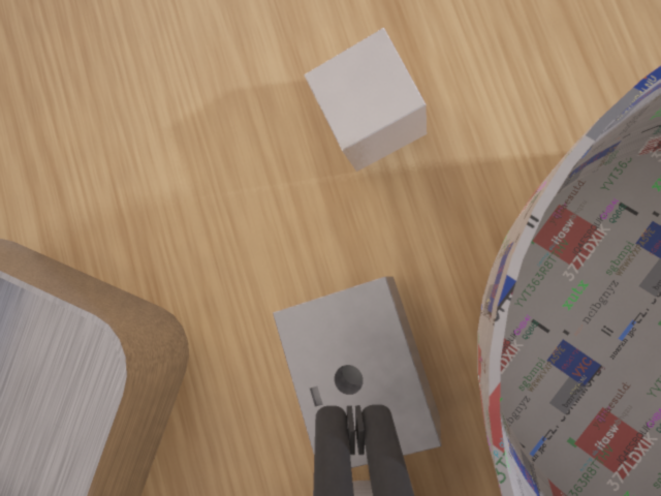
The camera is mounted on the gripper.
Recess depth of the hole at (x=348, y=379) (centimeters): 2.0
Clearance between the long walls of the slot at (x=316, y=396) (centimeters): 0.4
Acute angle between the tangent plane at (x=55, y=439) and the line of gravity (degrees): 90
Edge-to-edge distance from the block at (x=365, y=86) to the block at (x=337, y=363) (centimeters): 6.4
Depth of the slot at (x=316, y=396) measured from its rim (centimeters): 0.3
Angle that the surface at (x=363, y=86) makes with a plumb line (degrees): 90
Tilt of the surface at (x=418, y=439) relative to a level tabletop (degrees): 0
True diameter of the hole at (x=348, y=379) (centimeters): 1.4
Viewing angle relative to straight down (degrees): 13
